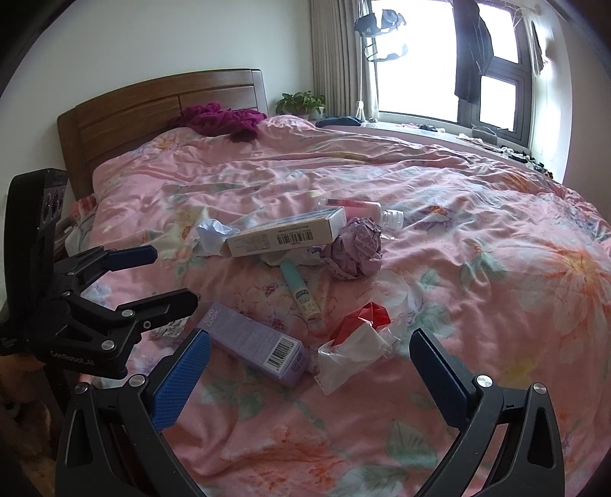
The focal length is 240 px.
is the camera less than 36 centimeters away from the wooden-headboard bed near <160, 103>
no
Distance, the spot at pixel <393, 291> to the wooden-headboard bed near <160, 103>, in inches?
57.5 inches
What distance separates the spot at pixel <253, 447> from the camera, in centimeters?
13.7 centimeters
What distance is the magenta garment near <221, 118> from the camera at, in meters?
0.907 meters
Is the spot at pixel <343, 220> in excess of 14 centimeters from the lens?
yes
